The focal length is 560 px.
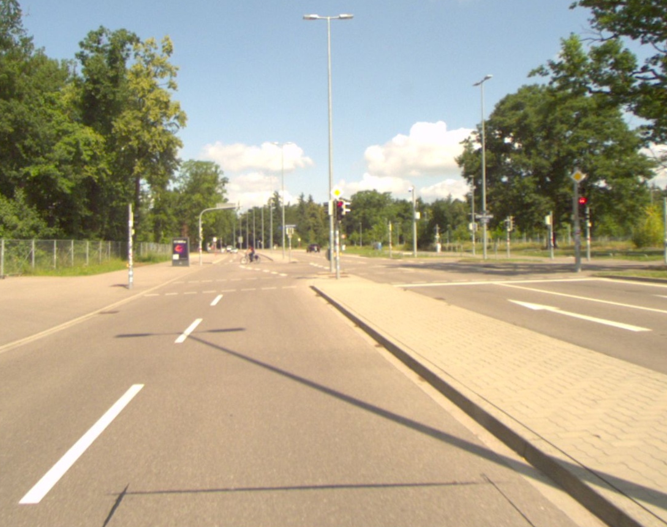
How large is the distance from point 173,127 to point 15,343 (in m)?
39.9

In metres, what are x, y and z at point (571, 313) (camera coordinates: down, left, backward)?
(1.04, -4.88, -12.62)

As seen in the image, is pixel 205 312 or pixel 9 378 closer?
pixel 9 378

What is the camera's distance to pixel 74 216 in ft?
142

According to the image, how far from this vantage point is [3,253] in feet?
84.7

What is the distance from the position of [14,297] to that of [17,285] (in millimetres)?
5379

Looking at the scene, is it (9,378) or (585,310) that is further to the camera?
(585,310)

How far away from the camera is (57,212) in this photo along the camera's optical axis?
44801mm

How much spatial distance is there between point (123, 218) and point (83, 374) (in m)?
54.8

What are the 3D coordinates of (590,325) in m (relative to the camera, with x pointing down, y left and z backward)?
(1.12, -4.50, -10.85)

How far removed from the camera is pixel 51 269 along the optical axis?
105 feet

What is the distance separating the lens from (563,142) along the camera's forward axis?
65692 millimetres

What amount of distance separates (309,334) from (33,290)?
1581cm

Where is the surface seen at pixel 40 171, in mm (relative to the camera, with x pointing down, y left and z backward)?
(-5739, 18442, -32485)

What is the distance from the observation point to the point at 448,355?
25.5 ft

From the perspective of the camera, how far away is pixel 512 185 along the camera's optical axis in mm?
69004

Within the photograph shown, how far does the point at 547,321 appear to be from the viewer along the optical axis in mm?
11614

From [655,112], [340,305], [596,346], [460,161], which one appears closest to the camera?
[596,346]

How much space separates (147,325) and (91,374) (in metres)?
4.89

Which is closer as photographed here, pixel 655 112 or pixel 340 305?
pixel 340 305

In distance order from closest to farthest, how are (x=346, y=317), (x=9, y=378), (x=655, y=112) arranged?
(x=9, y=378) → (x=346, y=317) → (x=655, y=112)

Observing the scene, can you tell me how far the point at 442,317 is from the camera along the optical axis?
11367 millimetres

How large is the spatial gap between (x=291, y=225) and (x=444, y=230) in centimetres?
3586
